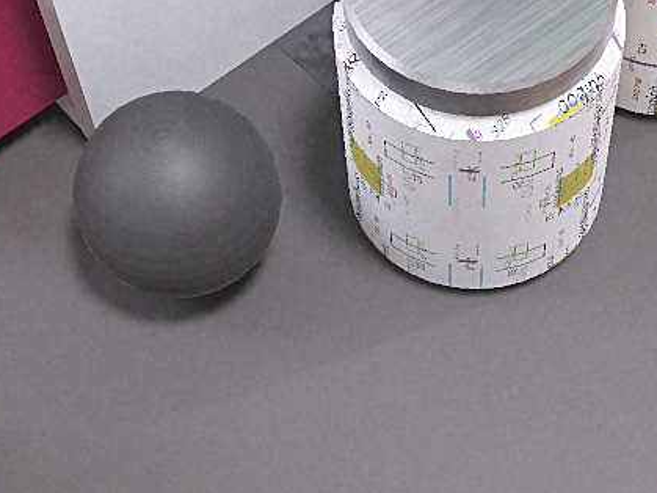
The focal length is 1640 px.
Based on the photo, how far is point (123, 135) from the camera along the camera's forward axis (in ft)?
1.669

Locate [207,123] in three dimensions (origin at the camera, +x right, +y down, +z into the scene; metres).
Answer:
(-0.037, -0.038, 0.510)

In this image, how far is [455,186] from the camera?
1.594 ft

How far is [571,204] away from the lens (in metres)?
0.514

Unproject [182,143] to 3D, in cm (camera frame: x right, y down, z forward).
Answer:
(-4.4, -3.1, 50.4)

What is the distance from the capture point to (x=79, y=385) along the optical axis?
1.767ft

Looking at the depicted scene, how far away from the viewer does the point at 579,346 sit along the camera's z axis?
53.4 centimetres

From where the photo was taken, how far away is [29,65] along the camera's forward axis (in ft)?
1.827

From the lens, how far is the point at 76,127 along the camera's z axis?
590mm

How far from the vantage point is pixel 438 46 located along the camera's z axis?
45.6 cm

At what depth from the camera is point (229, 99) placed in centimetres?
59.2
